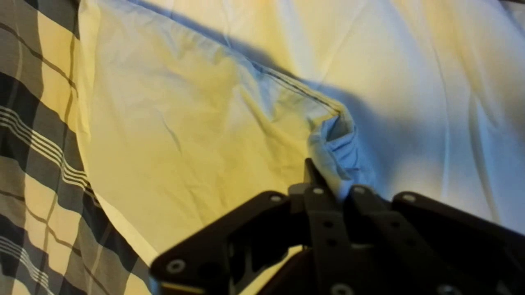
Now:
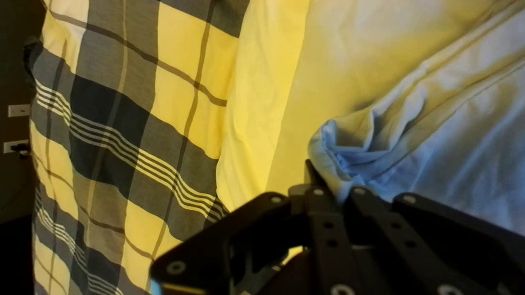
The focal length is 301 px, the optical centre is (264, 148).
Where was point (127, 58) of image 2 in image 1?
[21, 51]
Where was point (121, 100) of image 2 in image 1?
[18, 87]
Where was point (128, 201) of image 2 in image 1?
[25, 174]
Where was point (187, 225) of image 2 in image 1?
[70, 197]
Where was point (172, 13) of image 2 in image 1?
[47, 21]
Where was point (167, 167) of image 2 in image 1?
[55, 147]
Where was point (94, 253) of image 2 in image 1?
[2, 218]
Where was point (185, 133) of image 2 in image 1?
[65, 120]
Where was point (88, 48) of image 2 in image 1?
out of view
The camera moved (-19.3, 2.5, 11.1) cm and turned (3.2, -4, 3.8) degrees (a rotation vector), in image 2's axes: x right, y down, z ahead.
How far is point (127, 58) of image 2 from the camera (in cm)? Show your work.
Same point in image 1: (21, 51)
Lens distortion: small
With the camera's turn undone = (21, 51) rotated by (-3.2, 4, -3.8) degrees = (52, 88)
Parallax in x = 52 - 127 = -75 px
Pixels from centre = 52 - 264 = -212 px
Depth = (focal length × move right - pixels from centre × move ahead) / parallax = (301 × (-19.3) - (-212) × 11.1) / (-75) = (-5809.3 - (-2353.2)) / (-75) = -3456.1 / (-75) = 46.1 cm
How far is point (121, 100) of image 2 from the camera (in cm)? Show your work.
Same point in image 1: (18, 87)
Lens distortion: small
With the camera's turn undone = (18, 87) rotated by (-3.2, 4, -3.8) degrees = (50, 122)
Parallax in x = 50 - 121 = -71 px
Pixels from centre = 50 - 264 = -214 px
Depth = (focal length × move right - pixels from centre × move ahead) / parallax = (301 × (-19.3) - (-214) × 11.1) / (-71) = (-5809.3 - (-2375.4)) / (-71) = -3433.9 / (-71) = 48.4 cm
